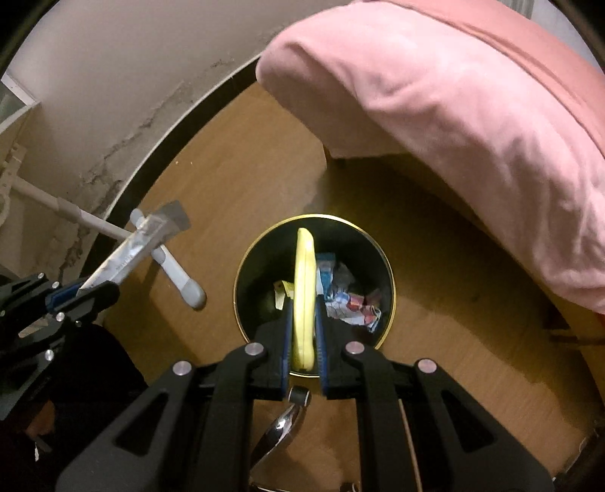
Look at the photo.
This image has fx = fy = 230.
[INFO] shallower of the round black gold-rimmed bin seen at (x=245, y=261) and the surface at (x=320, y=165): The round black gold-rimmed bin seen at (x=245, y=261)
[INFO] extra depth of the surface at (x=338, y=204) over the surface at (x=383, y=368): 0.560 m
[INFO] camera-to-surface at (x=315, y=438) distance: 0.473 m
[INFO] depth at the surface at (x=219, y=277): 0.631 m
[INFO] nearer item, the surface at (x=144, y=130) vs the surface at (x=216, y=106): The surface at (x=144, y=130)
